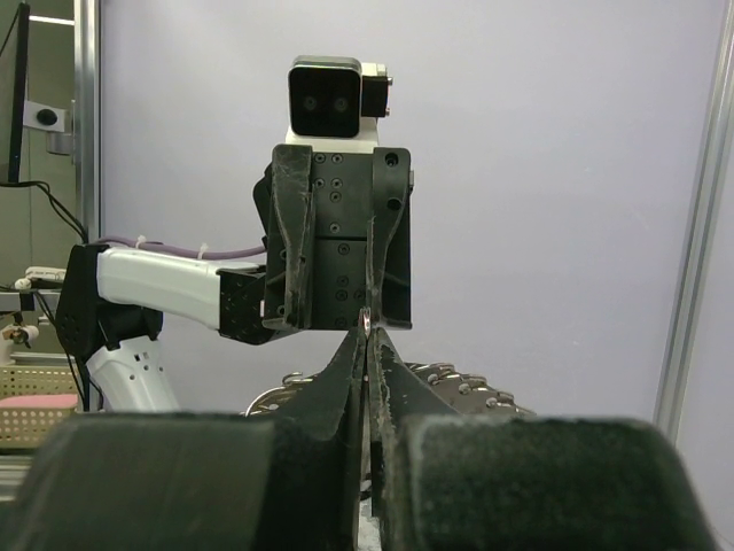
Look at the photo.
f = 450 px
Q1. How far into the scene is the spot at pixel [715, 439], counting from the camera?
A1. approx. 73.9 centimeters

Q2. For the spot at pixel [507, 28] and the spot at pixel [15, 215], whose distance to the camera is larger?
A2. the spot at pixel [15, 215]

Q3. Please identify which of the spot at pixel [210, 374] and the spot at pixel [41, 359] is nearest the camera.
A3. the spot at pixel [210, 374]

